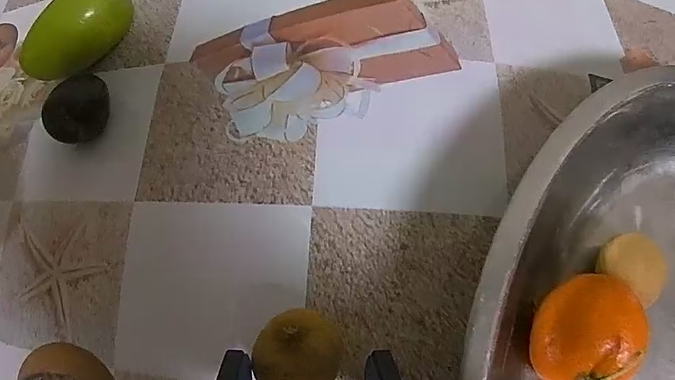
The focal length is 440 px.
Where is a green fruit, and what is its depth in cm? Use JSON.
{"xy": [87, 18], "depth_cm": 14.6}
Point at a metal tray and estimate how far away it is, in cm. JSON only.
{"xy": [653, 155], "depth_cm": 12.5}
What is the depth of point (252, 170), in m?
0.151
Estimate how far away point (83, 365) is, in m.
0.145
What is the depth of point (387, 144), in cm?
14.7
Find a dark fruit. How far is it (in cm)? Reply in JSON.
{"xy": [74, 113], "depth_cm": 14.6}
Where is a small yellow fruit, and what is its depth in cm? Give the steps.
Location: (296, 355)
Opposite edges: (252, 354), (343, 354)
Size in pixels = 343 - 252 = 91 px
Actual size ≈ 2.5 cm
Depth = focal length * actual size / size in pixels = 440 * 2.5 / 91 = 12.1 cm
